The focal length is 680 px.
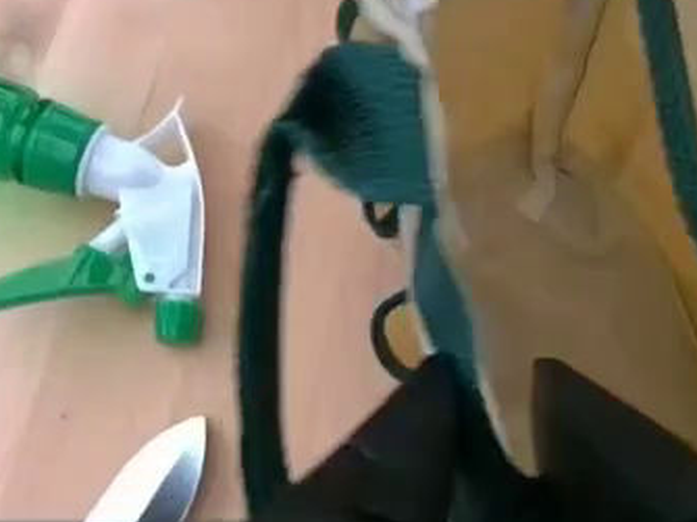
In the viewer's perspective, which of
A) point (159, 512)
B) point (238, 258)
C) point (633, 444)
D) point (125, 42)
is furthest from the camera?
point (125, 42)

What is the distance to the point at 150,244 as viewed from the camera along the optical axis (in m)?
0.24

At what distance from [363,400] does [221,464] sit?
52mm

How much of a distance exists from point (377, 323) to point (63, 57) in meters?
0.17

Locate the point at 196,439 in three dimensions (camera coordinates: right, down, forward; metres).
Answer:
(-0.050, 0.061, 0.235)

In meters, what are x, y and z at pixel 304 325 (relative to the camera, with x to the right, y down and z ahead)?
(-0.015, 0.023, 0.244)

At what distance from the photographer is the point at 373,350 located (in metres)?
0.24

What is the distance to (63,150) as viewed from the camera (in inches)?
9.44

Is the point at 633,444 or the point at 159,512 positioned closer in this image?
the point at 633,444

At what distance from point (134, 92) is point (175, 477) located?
0.15m

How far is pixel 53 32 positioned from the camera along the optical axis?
297mm

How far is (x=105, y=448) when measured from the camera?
240mm

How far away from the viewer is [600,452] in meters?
0.07

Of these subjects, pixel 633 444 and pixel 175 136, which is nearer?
pixel 633 444

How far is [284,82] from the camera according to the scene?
276 mm

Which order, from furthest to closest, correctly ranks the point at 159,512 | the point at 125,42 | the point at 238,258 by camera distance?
the point at 125,42 → the point at 238,258 → the point at 159,512

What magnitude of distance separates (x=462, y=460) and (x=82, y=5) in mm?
278

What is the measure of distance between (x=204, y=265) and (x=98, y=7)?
126 mm

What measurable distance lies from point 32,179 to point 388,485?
0.22 m

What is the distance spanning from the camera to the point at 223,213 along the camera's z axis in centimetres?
26.2

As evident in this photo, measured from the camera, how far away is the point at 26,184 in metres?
0.25

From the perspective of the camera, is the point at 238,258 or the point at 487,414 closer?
the point at 487,414

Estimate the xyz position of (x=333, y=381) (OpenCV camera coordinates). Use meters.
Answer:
(-0.004, 0.042, 0.236)
